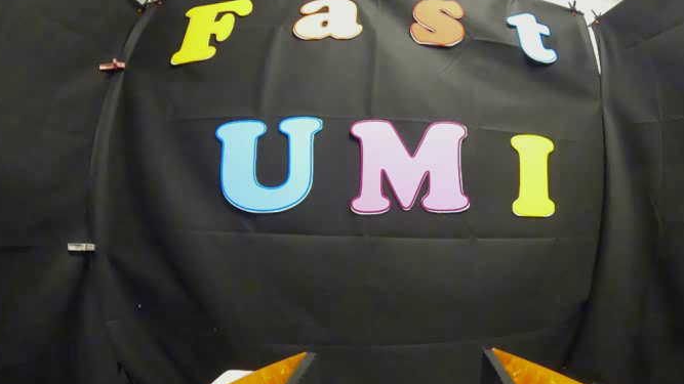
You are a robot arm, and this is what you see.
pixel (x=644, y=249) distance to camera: 75 cm
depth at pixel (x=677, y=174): 63 cm
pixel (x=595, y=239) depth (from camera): 94 cm
